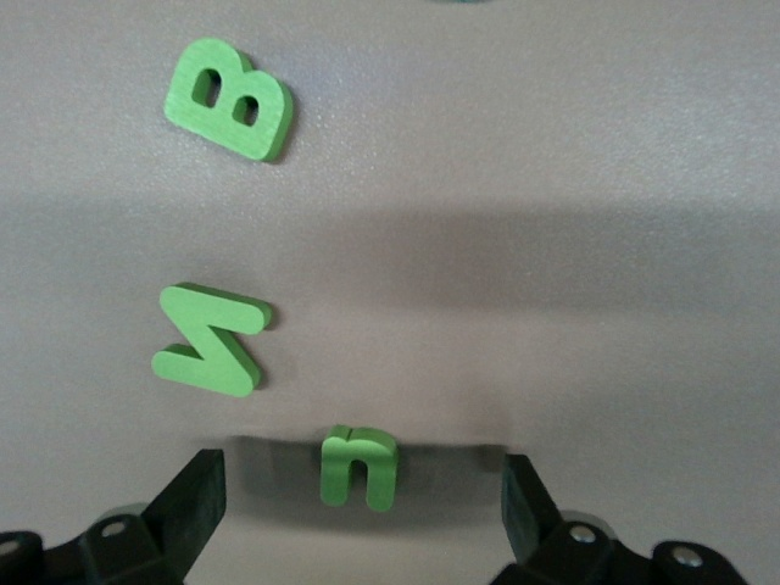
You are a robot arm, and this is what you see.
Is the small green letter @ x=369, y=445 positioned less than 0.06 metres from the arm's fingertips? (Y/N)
Y
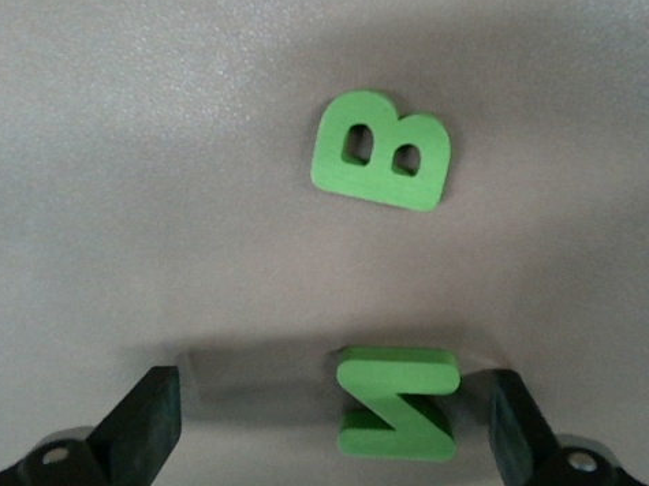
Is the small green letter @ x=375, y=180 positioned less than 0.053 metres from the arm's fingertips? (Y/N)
N
